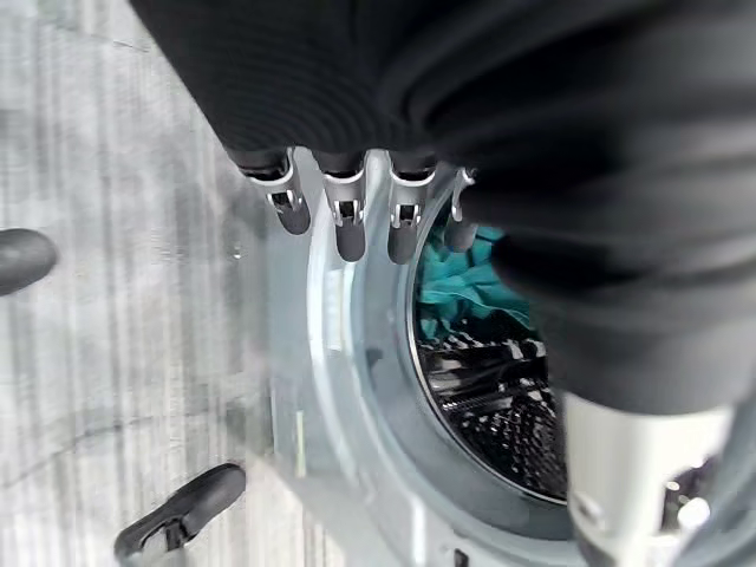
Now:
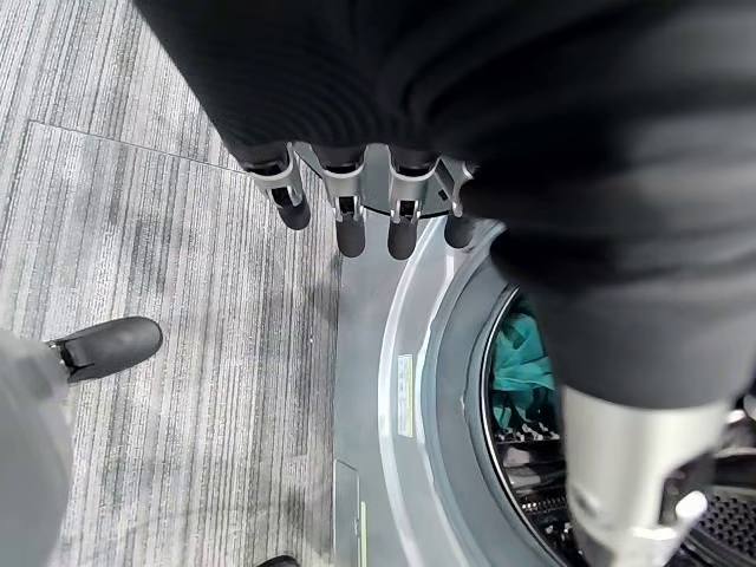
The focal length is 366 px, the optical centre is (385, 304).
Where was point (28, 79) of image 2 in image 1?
out of view
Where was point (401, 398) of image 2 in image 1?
[330, 314]
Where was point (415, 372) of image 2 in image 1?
[343, 287]
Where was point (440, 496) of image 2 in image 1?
[366, 403]
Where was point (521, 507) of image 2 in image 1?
[441, 408]
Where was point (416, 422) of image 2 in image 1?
[345, 336]
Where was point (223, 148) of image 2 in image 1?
[101, 11]
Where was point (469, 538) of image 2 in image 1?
[392, 436]
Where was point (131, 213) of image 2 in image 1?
out of view
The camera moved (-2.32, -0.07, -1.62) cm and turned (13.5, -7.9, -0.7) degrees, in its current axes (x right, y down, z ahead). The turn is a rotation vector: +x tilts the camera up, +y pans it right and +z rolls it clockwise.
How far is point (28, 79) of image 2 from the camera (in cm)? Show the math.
Same point in image 1: out of view, so can't triangulate
Estimated depth ~ 49.6 cm
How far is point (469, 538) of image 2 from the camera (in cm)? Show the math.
Same point in image 1: (392, 436)
Lens distortion: small
With the camera's turn undone = (392, 436) rotated by (-13.5, 7.9, 0.7) degrees = (445, 548)
Shift in x = 445 - 469 = -24 px
Pixels from centre = 445 - 385 = 60 px
Depth = (focal length * move right - pixels from centre * move ahead) / shift = (366 * (-2.32) - 60 * (-1.62)) / (-24) = (-849.12 - (-97.2)) / (-24) = -751.92 / (-24) = 31.3 cm
